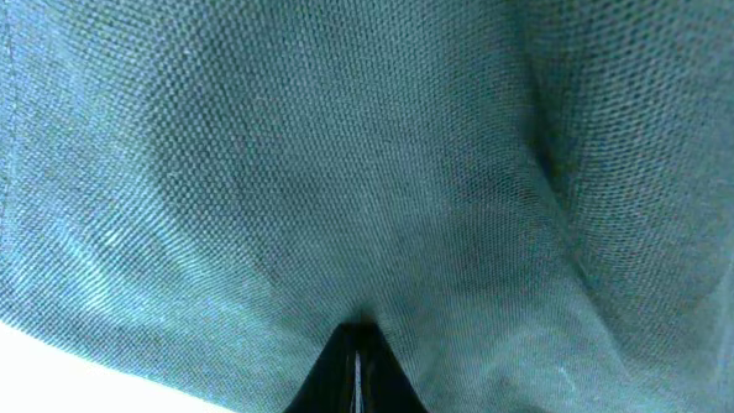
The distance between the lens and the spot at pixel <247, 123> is 6.8 centimetres.
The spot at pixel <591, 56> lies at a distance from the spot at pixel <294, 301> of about 7.3 centimetres.
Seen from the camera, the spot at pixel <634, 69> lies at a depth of 6.4 centimetres.
